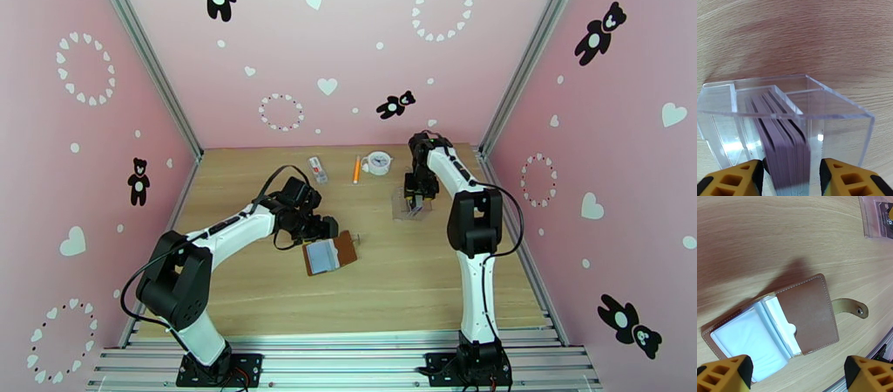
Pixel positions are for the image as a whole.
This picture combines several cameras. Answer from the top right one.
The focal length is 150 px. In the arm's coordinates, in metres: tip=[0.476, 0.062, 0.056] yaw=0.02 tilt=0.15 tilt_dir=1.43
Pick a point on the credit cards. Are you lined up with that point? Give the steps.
Credit cards: at (785, 139)
Spot straight below the gripper: (793, 165)
Error right in the image ≈ -0.004 m
Error up in the image ≈ 0.029 m
Image right, in the arm's axes = (cos(yaw), sin(yaw)) = (cos(0.02), sin(0.02)) = (1.000, 0.020)
Image up, in the arm's axes = (-sin(yaw), cos(yaw)) = (-0.020, 1.000)
Move = error right * image right + error up * image up = -0.004 * (1.000, 0.020) + 0.029 * (-0.020, 1.000) = (-0.005, 0.029) m
Target = tip + move = (0.476, 0.062) + (-0.005, 0.029) = (0.471, 0.091) m
Distance to move = sqrt((-0.005)^2 + 0.029^2) = 0.029 m
Lined up (within 0.02 m)? 0.029 >= 0.02, so no
